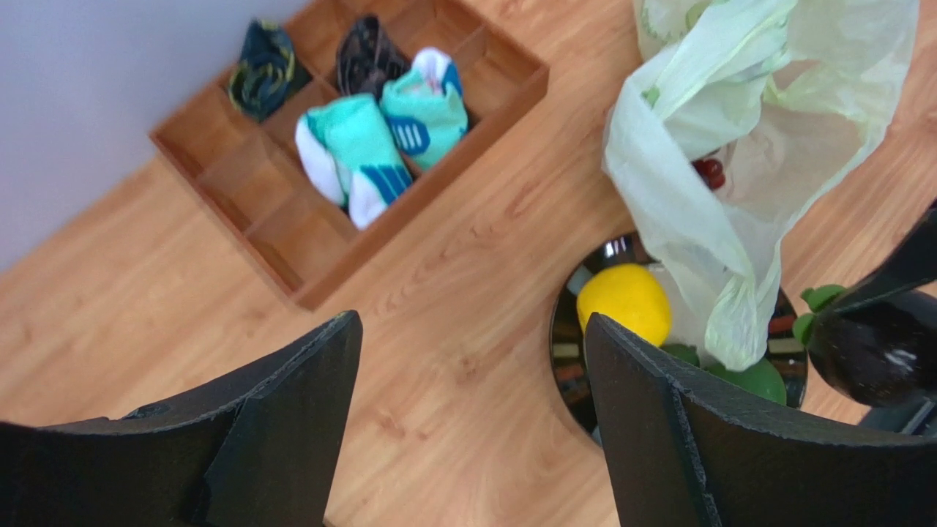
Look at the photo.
If you were aiming the camera, would you swing it left or right to put the yellow lemon dead centre?
a) right b) left
a
To come at the yellow lemon from its side facing the gripper, should you approach it from its left or right, in the camera's view?
a) right b) left
b
